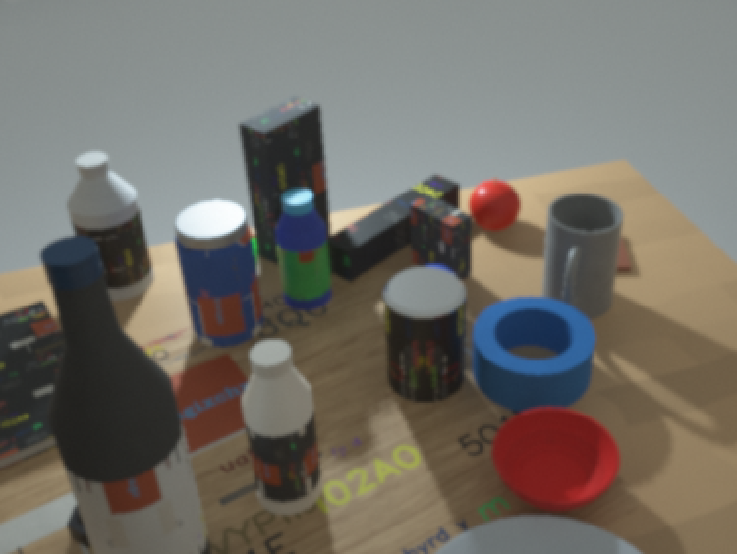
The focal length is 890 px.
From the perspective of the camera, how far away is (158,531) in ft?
2.059

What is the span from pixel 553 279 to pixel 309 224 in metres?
0.257

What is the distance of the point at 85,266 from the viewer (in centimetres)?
52.7

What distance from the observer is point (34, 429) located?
0.831m

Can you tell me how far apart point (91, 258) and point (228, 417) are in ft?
1.135

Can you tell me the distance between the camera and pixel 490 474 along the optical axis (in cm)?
76.7

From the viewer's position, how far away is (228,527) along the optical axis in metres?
0.744

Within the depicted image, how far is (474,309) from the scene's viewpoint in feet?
3.122

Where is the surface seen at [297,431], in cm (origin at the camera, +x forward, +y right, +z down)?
(70.1, -5.2, 11.7)

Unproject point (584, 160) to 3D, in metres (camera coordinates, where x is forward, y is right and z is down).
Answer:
(2.558, 0.636, -0.343)

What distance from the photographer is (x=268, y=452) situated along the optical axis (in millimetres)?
708

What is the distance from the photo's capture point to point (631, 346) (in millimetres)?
887

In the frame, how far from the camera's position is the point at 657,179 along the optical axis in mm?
2449

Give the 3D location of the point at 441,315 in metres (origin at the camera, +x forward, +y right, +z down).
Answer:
(0.776, 0.064, 0.033)
